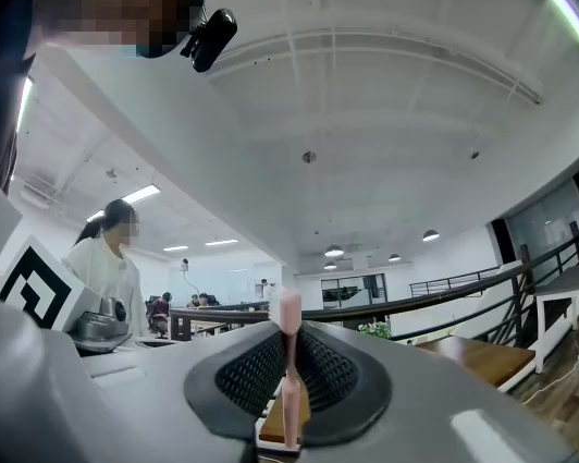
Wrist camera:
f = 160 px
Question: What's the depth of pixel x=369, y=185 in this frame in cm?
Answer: 375

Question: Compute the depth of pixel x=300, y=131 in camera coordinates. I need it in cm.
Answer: 246

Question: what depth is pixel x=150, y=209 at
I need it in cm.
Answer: 394

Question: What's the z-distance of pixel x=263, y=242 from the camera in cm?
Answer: 337

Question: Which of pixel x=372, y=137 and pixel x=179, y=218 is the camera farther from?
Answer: pixel x=179, y=218

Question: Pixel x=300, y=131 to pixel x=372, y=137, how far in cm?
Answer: 130

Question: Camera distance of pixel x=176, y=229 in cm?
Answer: 512

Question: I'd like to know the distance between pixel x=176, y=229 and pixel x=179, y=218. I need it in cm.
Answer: 85

